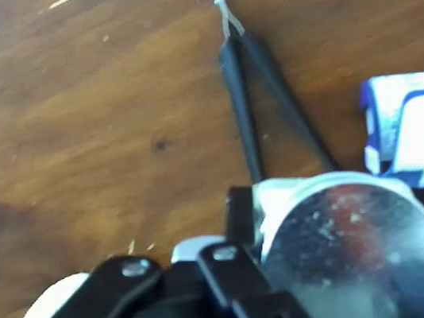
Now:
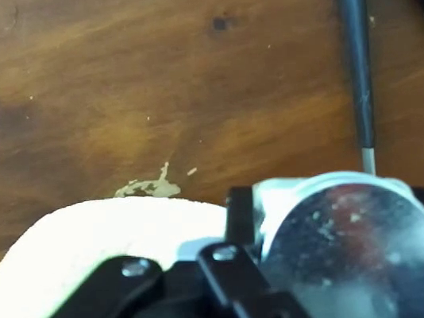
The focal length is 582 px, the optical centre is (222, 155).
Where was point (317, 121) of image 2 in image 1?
hidden
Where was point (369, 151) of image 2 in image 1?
hidden
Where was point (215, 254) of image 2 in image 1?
on the gripper
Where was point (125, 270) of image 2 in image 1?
on the gripper
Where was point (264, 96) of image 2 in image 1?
[195, 192]
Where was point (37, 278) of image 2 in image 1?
out of view
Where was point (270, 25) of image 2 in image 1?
[194, 144]
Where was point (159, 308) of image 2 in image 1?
on the gripper
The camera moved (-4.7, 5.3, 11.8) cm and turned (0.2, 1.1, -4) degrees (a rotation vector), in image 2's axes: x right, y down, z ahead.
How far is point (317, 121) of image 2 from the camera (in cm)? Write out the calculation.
Same point in image 1: hidden, so can't triangulate
Estimated depth: about 27.4 cm
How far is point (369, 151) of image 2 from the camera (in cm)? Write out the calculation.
Same point in image 1: hidden, so can't triangulate
Estimated depth: about 26.9 cm
